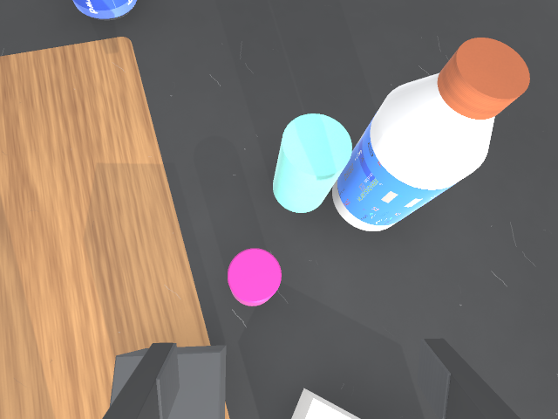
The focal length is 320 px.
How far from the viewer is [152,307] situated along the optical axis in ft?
0.68

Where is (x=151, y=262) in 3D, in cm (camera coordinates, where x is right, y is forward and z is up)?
(-8.6, 21.7, -3.5)

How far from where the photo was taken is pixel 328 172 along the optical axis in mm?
182

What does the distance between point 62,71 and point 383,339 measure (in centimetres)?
31.7

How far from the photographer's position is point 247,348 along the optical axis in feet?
0.68

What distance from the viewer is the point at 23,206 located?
0.22 metres

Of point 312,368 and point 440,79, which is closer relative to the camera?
point 440,79

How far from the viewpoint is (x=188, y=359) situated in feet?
0.51

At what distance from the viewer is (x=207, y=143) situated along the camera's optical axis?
0.825ft

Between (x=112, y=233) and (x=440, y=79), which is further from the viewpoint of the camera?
(x=112, y=233)

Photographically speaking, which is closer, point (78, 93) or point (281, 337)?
point (281, 337)

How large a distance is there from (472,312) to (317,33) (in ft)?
0.88

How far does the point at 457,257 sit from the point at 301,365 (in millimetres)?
139

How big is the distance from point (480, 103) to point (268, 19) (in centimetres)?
24.0

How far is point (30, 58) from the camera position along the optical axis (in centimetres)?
26.0

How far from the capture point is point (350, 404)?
7.92 inches

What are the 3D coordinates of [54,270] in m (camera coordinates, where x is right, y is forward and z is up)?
(-0.146, 0.209, -0.039)
